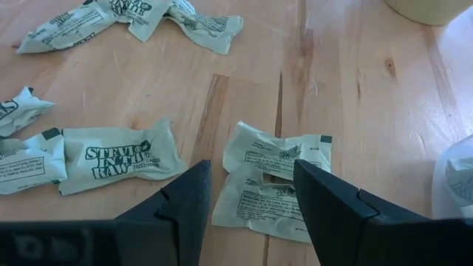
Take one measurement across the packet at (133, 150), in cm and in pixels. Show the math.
True size: about 4.9 cm
Endpoints: (66, 162), (174, 144)
Size in the image = sqrt((174 - 66)^2 + (162 - 144)^2) = 109 px
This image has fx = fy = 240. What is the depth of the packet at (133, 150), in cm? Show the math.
Depth = focal length * true size / size in the image = 240 * 4.9 / 109 = 10.8 cm
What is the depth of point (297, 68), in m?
0.165
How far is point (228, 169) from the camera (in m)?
0.114
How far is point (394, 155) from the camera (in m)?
0.144
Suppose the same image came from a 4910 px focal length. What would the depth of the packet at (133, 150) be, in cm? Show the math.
Depth = focal length * true size / size in the image = 4910 * 4.9 / 109 = 220.7 cm
